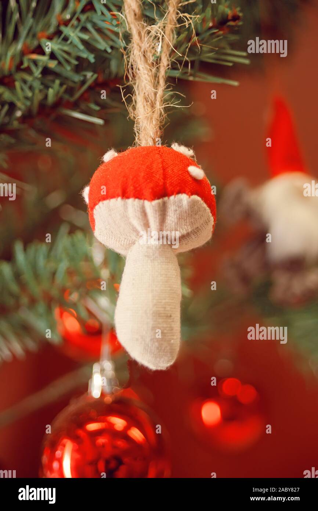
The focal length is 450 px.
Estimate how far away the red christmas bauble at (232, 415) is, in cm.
58.2
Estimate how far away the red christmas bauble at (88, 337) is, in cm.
42.0
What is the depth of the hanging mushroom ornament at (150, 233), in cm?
22.0
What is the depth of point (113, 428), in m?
0.33
